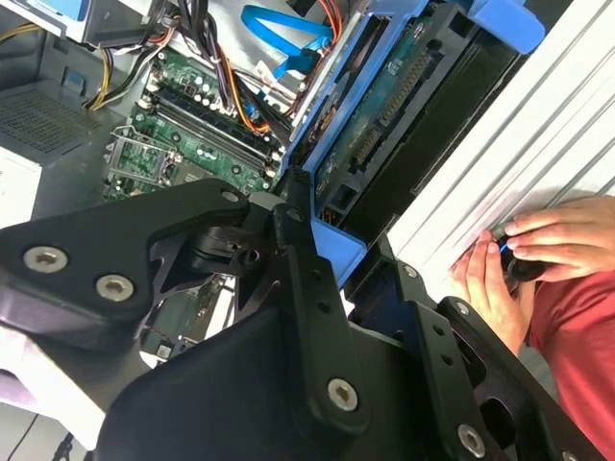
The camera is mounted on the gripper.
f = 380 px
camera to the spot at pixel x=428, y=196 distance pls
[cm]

47.0 cm

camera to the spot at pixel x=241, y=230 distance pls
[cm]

10.6 cm

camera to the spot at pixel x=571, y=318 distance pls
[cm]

65.4 cm

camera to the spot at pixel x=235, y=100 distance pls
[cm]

35.3 cm

